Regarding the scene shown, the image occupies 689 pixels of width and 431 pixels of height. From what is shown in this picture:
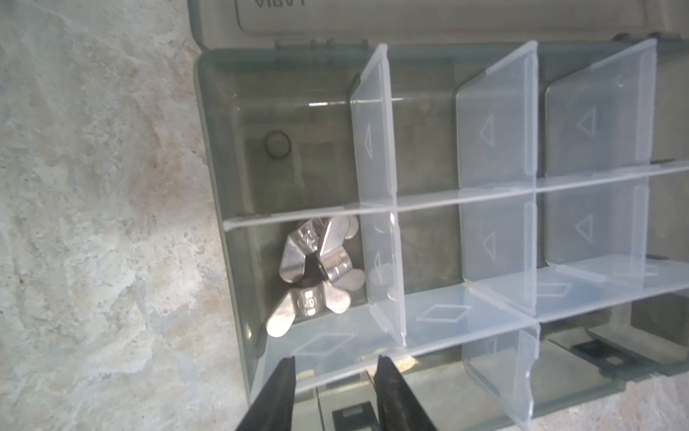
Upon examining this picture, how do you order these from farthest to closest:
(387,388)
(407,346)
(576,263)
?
(576,263), (407,346), (387,388)

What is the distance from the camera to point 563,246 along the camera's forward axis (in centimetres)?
18.4

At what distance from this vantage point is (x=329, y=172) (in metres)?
0.158

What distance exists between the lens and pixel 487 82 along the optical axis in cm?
14.7

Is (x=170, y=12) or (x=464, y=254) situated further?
(x=464, y=254)

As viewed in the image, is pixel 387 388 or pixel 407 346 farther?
pixel 407 346

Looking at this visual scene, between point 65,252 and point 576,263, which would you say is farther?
point 576,263

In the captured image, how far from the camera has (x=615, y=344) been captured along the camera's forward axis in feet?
0.639

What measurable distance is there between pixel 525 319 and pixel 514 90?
0.111 metres

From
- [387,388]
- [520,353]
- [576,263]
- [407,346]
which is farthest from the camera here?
[576,263]

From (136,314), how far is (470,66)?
0.234 metres

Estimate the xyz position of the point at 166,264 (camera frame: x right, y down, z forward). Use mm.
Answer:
(-107, 28, 144)

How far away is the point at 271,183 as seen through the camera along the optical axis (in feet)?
0.498

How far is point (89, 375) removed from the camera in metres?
0.138

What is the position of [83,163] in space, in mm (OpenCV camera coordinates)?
(-144, -27, 133)

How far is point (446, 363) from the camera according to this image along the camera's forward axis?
7.39 inches

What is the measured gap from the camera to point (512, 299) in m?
0.141

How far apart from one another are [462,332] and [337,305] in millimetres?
69

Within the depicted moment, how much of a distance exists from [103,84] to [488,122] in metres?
0.215

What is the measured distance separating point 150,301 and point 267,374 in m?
0.088

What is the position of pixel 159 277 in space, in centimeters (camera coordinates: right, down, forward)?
(-11.1, 3.5, 14.4)

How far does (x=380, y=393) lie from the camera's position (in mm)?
87

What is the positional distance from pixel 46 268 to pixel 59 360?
2.03 inches
